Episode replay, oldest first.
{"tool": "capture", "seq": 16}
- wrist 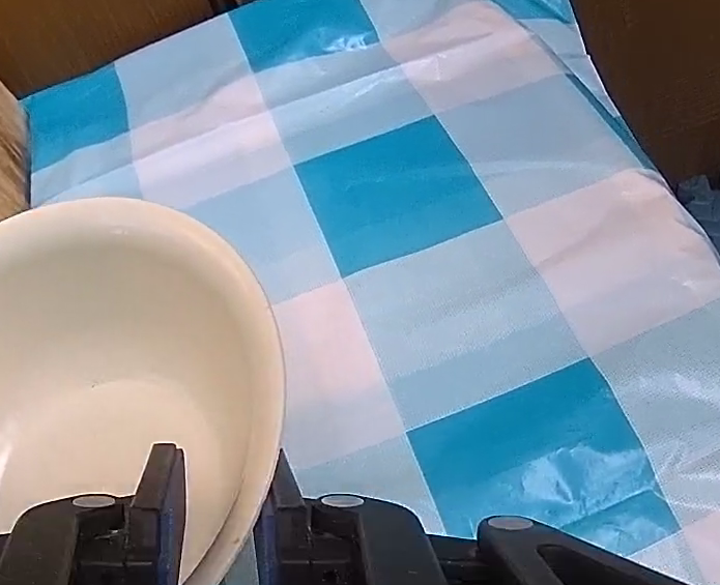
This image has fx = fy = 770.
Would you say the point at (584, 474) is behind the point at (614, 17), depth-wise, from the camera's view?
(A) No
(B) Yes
(A) No
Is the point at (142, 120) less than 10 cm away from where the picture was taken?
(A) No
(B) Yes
(A) No
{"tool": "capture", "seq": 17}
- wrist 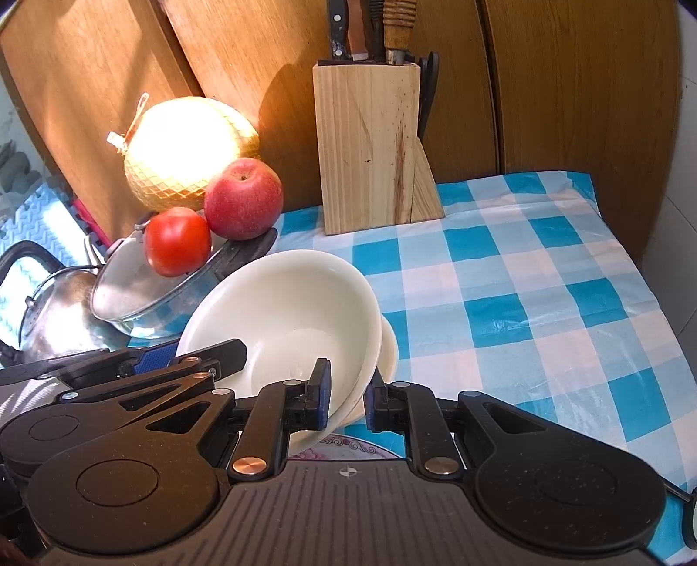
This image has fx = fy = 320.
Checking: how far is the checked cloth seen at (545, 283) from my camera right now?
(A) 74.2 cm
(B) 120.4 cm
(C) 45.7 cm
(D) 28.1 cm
(D) 28.1 cm
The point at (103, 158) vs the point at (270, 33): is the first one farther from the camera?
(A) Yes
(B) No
(A) Yes
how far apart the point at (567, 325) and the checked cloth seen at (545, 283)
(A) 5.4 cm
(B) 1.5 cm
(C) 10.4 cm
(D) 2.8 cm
(A) 5.4 cm
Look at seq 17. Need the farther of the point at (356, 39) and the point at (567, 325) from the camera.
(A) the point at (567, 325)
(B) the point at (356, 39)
(B) the point at (356, 39)
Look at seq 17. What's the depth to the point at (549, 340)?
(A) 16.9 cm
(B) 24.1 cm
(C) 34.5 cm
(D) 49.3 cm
(B) 24.1 cm
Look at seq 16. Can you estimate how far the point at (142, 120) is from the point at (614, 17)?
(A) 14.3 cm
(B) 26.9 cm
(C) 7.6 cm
(B) 26.9 cm
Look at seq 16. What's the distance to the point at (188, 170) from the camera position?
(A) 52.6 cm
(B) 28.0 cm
(B) 28.0 cm
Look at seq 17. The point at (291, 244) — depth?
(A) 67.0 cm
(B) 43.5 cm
(B) 43.5 cm
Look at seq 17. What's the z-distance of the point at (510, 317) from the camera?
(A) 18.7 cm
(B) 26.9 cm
(B) 26.9 cm
